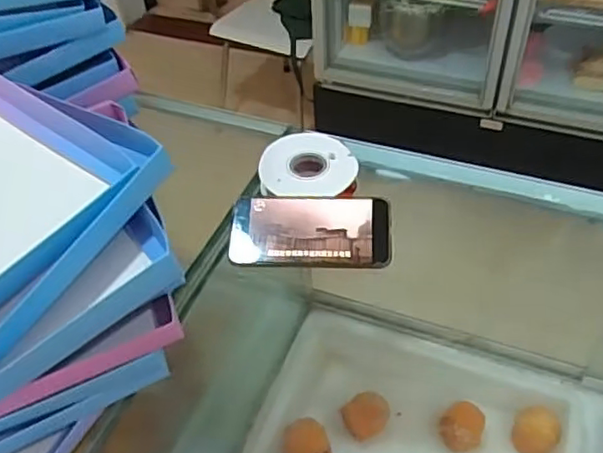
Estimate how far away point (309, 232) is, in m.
0.61
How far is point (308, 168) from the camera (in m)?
0.67
